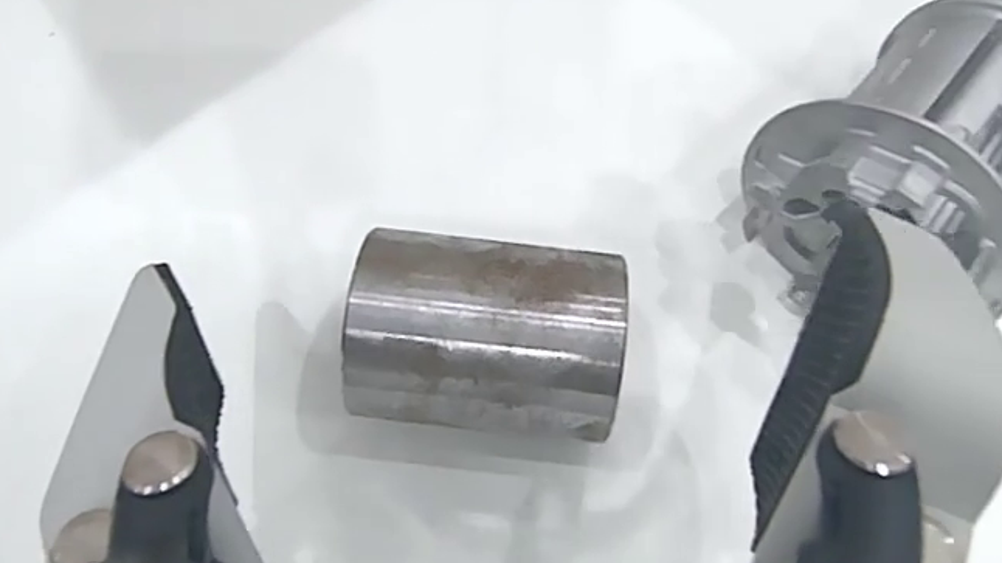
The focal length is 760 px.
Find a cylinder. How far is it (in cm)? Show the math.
Location: (456, 329)
Endpoints: (343, 318), (625, 351)
Span in pixels = √((625 - 343)² + (351 - 318)²) = 284 px
Real span ≈ 4.9 cm
Distance from the camera = focal length × real span / span in pixels = 760 × 4.9 / 284 = 13.1 cm
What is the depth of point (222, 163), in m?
0.18
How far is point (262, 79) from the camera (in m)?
0.19
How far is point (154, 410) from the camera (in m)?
0.09
